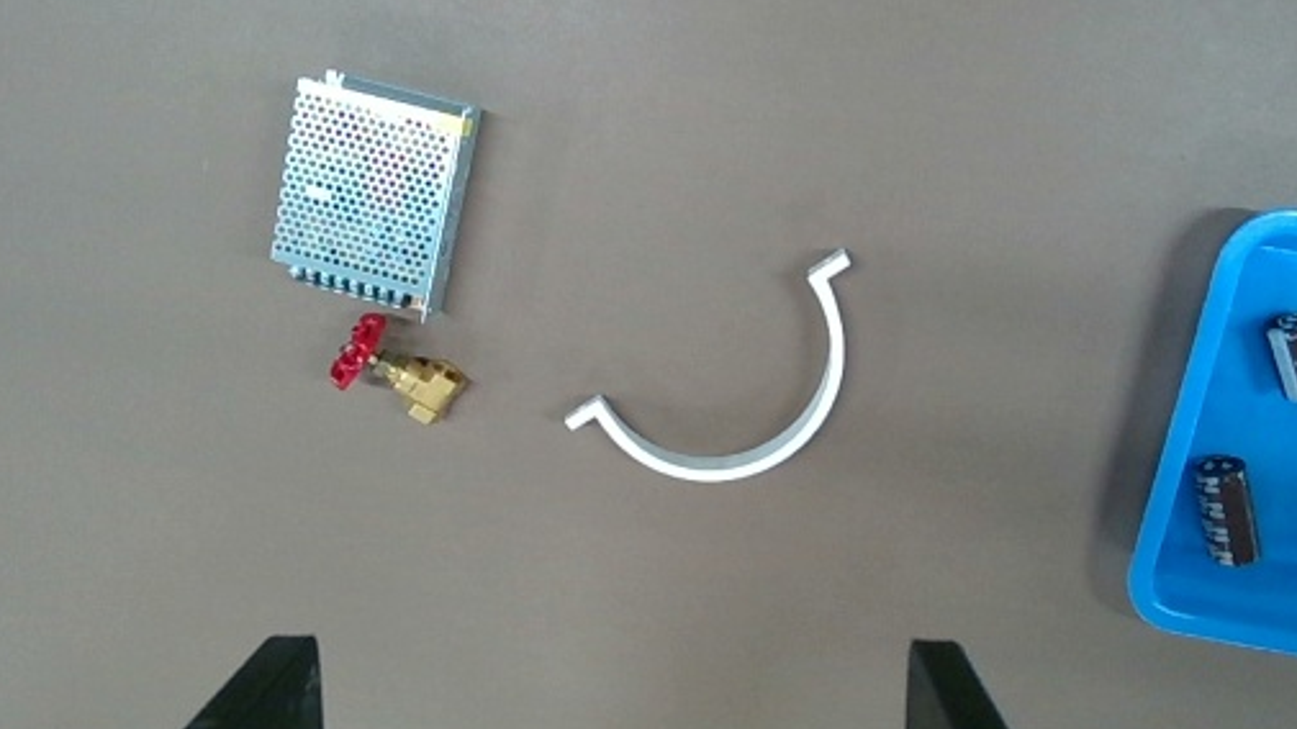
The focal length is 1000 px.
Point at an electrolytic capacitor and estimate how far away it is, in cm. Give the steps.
Location: (1218, 476)
Edge pixels: (1216, 455), (1238, 566)
Size in pixels = sqrt((1238 - 1216)**2 + (566 - 455)**2) = 113 px
Real size ~ 7.0 cm
Distance = focal length * real size / size in pixels = 1000 * 7.0 / 113 = 61.9 cm
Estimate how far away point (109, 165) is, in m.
0.623
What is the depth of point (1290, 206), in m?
0.583
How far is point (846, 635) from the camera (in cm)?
65.4
